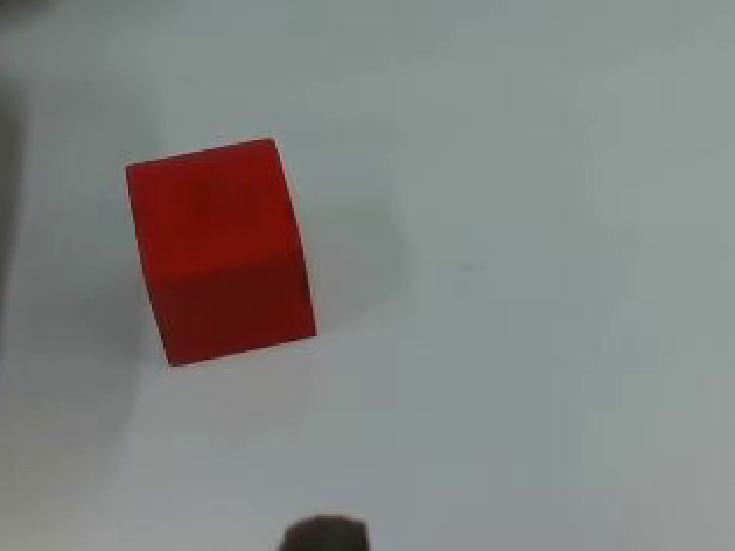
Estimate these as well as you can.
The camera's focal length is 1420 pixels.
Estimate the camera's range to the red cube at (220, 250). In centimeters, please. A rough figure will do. 44 cm.
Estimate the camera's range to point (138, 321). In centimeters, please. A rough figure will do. 48 cm.
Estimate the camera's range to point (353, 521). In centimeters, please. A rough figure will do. 43 cm.
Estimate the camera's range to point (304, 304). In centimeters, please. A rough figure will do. 46 cm.
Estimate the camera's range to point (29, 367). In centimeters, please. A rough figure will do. 47 cm.
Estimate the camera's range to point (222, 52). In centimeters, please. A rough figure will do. 56 cm.
